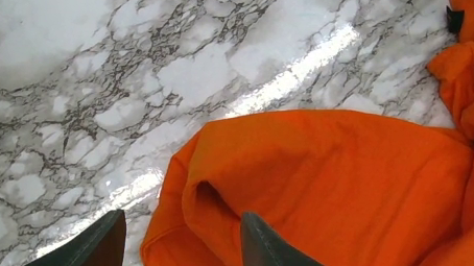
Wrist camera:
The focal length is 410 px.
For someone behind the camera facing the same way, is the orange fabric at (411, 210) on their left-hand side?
No
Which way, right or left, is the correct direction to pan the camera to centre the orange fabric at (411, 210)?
Right
